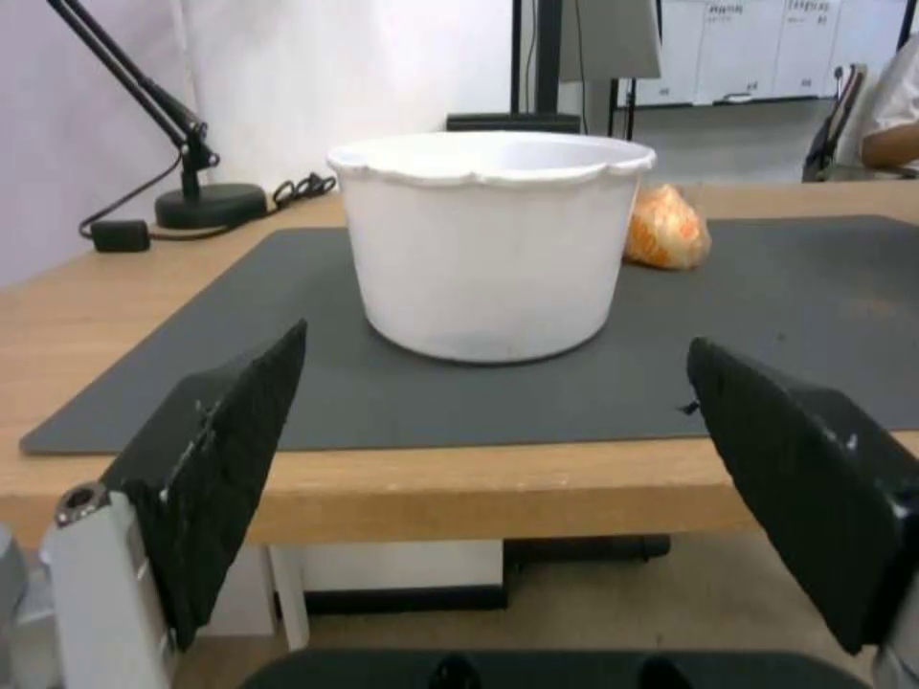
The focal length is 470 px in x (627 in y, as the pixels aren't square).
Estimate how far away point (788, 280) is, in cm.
40.8
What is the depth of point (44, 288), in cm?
45.7
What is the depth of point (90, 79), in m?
0.77
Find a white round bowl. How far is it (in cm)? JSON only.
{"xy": [491, 245], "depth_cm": 27.2}
